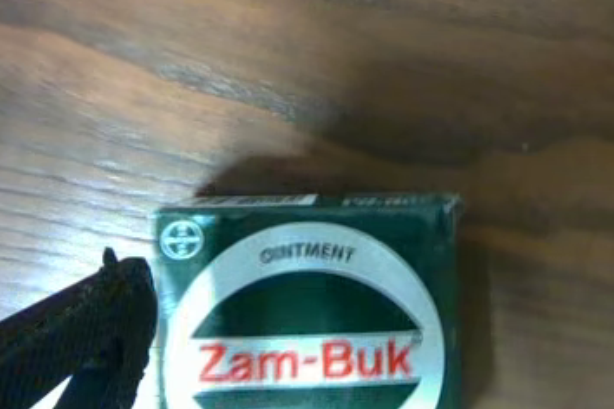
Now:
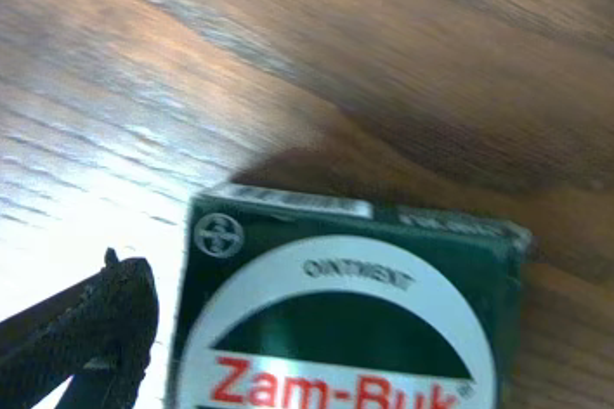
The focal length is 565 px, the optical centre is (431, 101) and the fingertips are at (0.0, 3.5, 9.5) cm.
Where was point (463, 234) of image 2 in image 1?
[396, 206]
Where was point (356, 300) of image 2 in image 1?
[308, 276]
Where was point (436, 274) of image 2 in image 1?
[377, 244]
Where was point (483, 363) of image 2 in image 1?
[429, 314]
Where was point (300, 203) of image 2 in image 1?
[253, 202]
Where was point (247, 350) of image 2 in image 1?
[222, 335]
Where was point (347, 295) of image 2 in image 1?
[300, 274]
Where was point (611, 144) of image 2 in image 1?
[531, 109]
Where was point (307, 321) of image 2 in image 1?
[269, 301]
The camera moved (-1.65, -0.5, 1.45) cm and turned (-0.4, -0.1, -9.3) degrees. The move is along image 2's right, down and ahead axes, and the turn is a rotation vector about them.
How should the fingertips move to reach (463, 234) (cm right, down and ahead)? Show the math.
Same point in image 1: (396, 206)
Lens distortion: small
With the camera's turn undone = (396, 206) rotated by (0.4, 0.1, 9.3) degrees = (381, 195)
Parallax in x = 381 − 463 = -82 px
Pixels from centre = 381 − 431 = -50 px
Depth = (focal length × move right − pixels from centre × move ahead) ÷ parallax = (565 × (-1.65) − (-50) × 1.45) ÷ (-82) = (-932.25 − (-72.5)) ÷ (-82) = -859.75 ÷ (-82) = 10.5 cm
Right of the camera = (x − centre x) × depth ÷ focal length = (463 − 431) × 10.5 ÷ 565 = 0.6 cm
Down from the camera = (y − centre y) × depth ÷ focal length = (234 − 101) × 10.5 ÷ 565 = 2.5 cm
Offset = (right, down, depth) − fingertips = (0.6, 2.5, 10.5) − (0.0, 3.5, 9.5) = (0.6, -1.0, 1.0) cm
Would the fingertips close on that exact spot? maybe
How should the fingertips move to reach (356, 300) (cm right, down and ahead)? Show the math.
Same point in image 1: (308, 276)
Lens distortion: small
With the camera's turn undone = (308, 276) rotated by (0.4, 0.1, 9.3) degrees = (283, 250)
Parallax in x = 283 − 356 = -73 px
Pixels from centre = 283 − 431 = -148 px
Depth = (focal length × move right − pixels from centre × move ahead) ÷ parallax = (565 × (-1.65) − (-148) × 1.45) ÷ (-73) = (-932.25 − (-214.6)) ÷ (-73) = -717.65 ÷ (-73) = 9.8 cm
Right of the camera = (x − centre x) × depth ÷ focal length = (356 − 431) × 9.8 ÷ 565 = -1.3 cm
Down from the camera = (y − centre y) × depth ÷ focal length = (300 − 101) × 9.8 ÷ 565 = 3.5 cm
Offset = (right, down, depth) − fingertips = (-1.3, 3.5, 9.8) − (0.0, 3.5, 9.5) = (-1.3, 0.0, 0.3) cm
Would the fingertips close on that exact spot? yes
